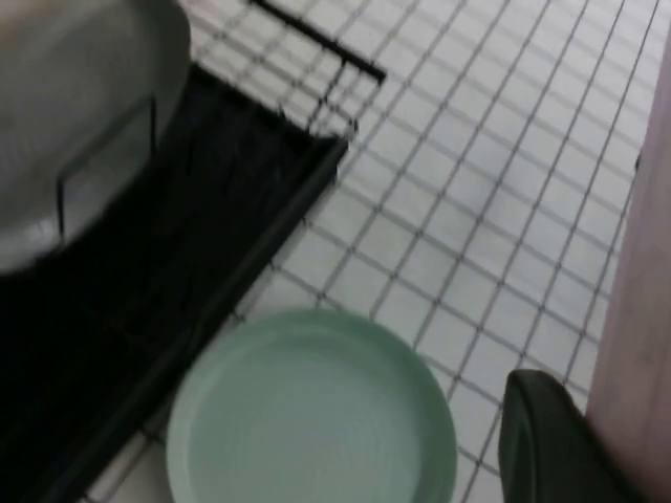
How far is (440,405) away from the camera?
0.432 metres

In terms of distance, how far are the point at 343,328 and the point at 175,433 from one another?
13.1 cm

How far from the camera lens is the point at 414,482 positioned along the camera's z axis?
41.4cm

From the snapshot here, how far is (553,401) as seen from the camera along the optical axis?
99 millimetres

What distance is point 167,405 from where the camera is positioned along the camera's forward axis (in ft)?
1.323

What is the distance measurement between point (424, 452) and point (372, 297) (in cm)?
12.0

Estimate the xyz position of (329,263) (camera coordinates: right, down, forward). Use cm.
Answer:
(-0.6, 0.4, 48.8)

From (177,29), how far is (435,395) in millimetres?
284

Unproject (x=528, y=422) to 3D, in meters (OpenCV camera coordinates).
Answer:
(0.028, 0.024, 0.095)

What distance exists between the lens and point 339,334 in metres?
0.445

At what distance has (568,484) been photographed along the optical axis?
3.03 inches

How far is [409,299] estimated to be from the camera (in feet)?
1.616

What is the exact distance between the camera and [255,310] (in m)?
0.452

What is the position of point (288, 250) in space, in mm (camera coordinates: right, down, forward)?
(-37, -5, 483)

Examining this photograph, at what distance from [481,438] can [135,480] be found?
23.2 centimetres

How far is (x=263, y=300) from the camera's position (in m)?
0.458
